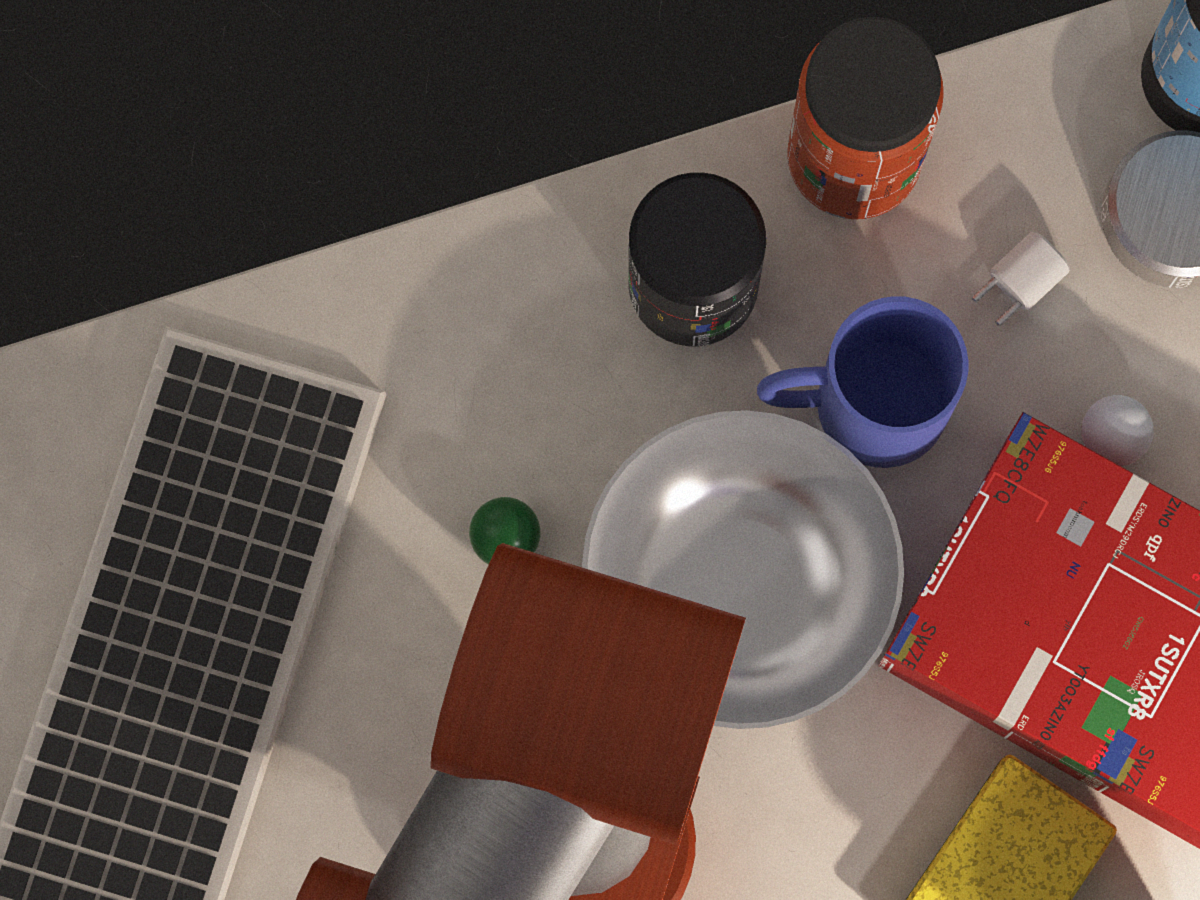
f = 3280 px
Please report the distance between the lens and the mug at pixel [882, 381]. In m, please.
1.9 metres
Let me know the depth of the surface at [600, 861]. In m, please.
1.5 metres
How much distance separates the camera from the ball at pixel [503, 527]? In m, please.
1.8 metres
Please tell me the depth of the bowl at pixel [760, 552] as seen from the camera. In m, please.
1.8 metres
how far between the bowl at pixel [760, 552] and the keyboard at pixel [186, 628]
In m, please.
0.3 metres
